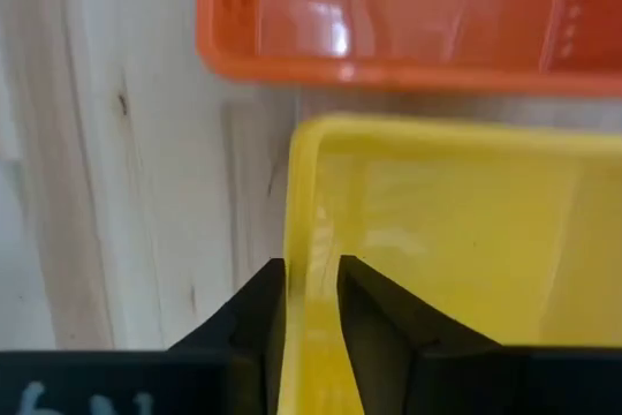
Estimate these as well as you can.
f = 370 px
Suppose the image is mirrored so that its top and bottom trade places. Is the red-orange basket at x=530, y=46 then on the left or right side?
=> right
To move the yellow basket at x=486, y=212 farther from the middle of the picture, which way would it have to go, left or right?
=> right
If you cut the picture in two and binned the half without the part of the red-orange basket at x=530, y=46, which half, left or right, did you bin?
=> left
